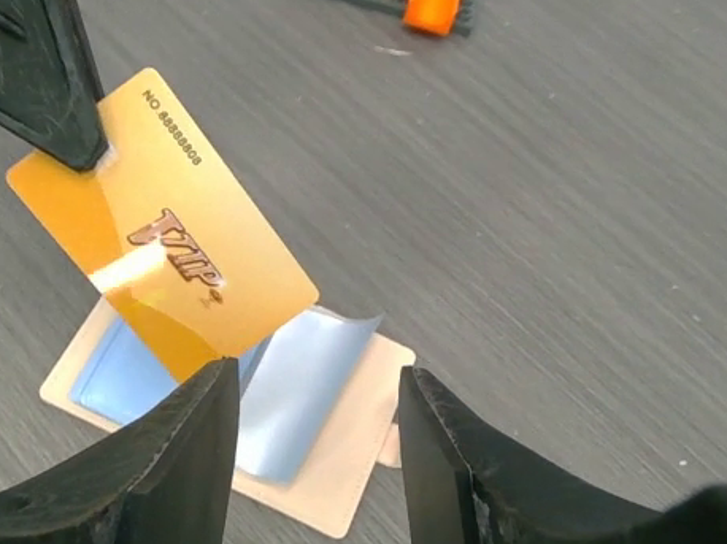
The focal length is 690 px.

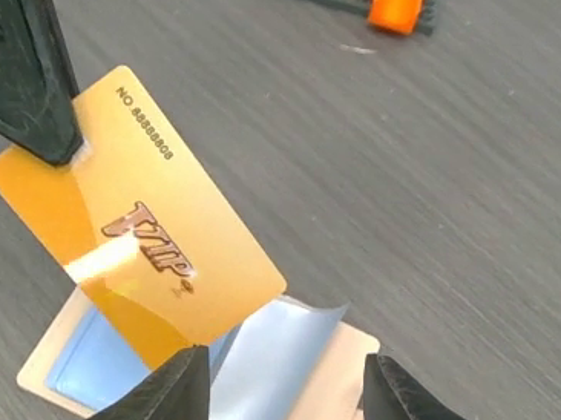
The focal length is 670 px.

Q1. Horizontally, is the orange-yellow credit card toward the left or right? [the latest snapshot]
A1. Left

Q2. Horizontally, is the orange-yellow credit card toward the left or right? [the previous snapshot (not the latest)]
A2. Left

